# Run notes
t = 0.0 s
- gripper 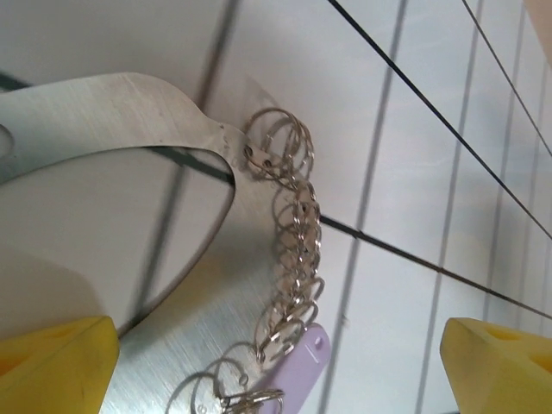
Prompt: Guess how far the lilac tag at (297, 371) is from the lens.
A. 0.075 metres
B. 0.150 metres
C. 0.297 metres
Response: B

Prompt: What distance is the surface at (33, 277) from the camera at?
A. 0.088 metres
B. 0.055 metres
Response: A

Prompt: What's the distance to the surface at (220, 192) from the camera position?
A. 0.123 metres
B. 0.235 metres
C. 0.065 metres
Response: A

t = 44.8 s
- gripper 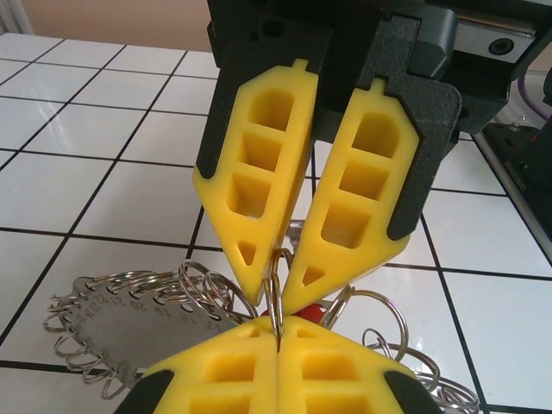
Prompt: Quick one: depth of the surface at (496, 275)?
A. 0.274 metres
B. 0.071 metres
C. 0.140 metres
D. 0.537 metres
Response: A

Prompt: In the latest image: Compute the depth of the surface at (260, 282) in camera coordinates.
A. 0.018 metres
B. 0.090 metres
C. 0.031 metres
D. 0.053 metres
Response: B

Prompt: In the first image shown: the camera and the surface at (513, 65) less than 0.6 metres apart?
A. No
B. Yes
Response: B

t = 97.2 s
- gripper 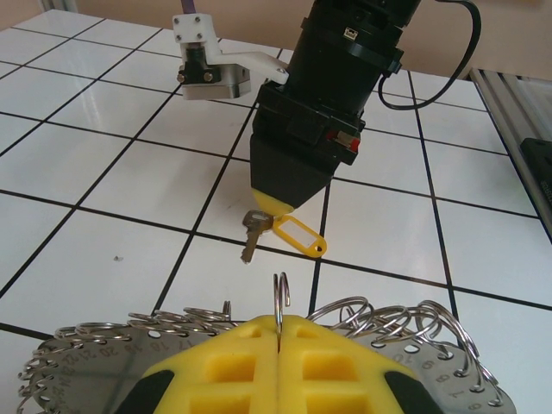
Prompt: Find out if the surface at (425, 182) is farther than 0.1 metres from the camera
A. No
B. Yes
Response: B

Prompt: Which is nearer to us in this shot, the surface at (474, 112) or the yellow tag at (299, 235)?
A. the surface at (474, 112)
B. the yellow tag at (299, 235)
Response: B

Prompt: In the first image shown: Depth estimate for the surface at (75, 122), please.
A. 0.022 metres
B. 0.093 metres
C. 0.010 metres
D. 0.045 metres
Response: B

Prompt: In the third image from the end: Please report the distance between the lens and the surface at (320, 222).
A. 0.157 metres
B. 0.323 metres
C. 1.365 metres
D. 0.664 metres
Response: A

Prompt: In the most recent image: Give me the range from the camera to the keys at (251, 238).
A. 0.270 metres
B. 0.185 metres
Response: A

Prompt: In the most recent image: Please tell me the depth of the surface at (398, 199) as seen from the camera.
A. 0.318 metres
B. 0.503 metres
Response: A

